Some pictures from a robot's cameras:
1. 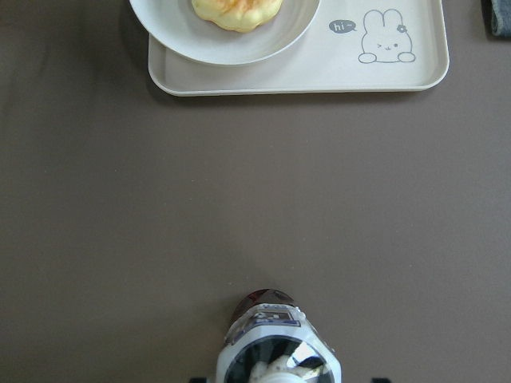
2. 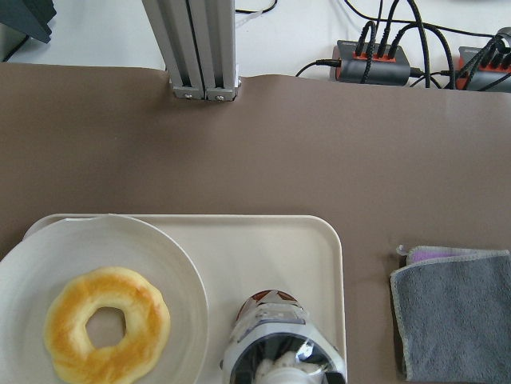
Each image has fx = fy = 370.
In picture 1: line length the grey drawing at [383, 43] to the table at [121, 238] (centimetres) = 34
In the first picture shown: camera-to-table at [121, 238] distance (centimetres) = 36
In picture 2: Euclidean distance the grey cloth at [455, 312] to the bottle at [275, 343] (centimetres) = 26
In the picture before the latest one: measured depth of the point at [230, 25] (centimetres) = 37
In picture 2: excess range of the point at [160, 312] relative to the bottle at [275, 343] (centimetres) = 15
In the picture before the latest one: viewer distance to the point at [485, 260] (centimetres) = 35
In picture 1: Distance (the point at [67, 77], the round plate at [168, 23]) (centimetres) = 12
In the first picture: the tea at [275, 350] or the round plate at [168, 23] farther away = round plate
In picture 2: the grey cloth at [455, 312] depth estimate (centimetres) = 36
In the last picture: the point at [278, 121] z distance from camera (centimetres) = 39
